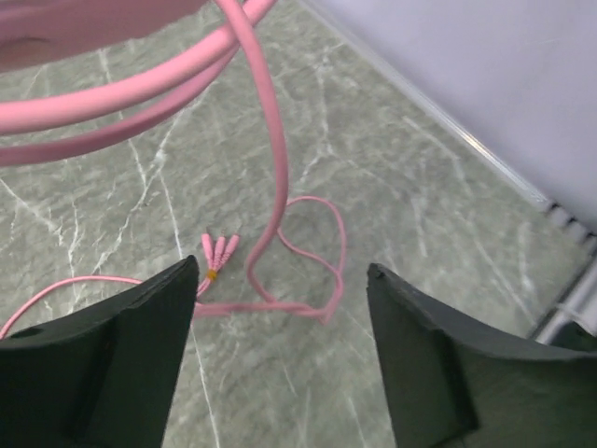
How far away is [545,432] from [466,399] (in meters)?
0.02

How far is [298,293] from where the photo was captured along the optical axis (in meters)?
0.39

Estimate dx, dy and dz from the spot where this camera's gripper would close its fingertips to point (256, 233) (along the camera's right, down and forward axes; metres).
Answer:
(-0.040, -0.009, 0.266)

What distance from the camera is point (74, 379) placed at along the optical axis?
7.0 centimetres

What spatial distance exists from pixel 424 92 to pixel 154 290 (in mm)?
587

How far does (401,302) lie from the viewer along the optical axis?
10.6cm

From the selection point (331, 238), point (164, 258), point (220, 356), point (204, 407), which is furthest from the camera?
point (331, 238)

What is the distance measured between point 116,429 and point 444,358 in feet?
0.26

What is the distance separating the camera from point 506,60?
0.50 metres

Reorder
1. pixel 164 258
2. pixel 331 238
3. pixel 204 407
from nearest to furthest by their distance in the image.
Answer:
1. pixel 204 407
2. pixel 164 258
3. pixel 331 238

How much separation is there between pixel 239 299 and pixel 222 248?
0.192 ft

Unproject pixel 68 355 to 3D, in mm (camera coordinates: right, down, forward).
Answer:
(-43, 24, 68)

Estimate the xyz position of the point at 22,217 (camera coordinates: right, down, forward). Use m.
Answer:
(-0.290, -0.009, 0.382)

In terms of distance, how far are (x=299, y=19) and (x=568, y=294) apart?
57.6cm

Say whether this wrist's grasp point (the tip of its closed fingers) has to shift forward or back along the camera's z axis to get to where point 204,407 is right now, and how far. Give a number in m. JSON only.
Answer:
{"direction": "forward", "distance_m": 0.176}

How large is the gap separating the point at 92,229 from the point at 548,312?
526mm

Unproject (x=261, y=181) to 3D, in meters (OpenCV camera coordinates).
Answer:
(-0.044, -0.055, 0.451)

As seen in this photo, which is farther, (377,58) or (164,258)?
(377,58)

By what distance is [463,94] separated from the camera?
57.5 cm

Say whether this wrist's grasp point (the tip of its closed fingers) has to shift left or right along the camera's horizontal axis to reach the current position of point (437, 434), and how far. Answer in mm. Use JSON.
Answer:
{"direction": "right", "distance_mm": 36}

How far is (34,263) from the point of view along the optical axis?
0.36 meters

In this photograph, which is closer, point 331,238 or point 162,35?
point 331,238

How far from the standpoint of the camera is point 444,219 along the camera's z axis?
466 millimetres

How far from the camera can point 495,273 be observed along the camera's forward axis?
0.44 metres

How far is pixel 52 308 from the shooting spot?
34.4 centimetres

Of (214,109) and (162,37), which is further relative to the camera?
(162,37)

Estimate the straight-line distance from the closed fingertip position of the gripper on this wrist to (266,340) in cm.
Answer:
23.4
